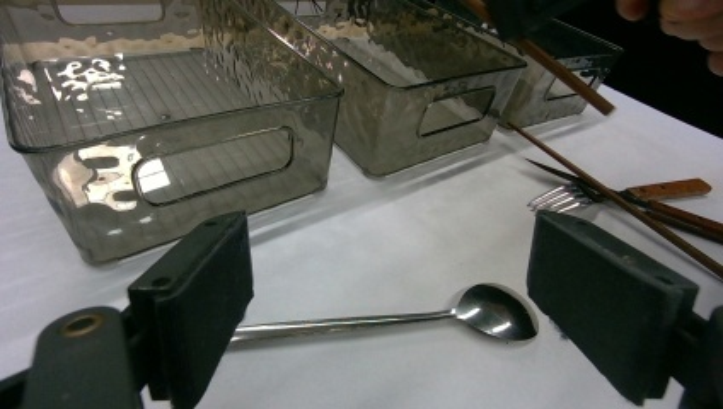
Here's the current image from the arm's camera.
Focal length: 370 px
The wooden handle at 674,190 and the steel spoon at 387,321 sit about 31 centimetres from each other.
The spot at 420,253 and the spot at 336,367 sit about 9 centimetres from each other.
The spot at 428,74 and the spot at 391,355 sit about 32 centimetres from each other.
The spot at 31,319 and the spot at 454,382 sit about 20 centimetres from each other.
The spot at 319,217 is at a depth of 25 centimetres.
The wooden handle at 674,190 is at a depth of 33 centimetres.
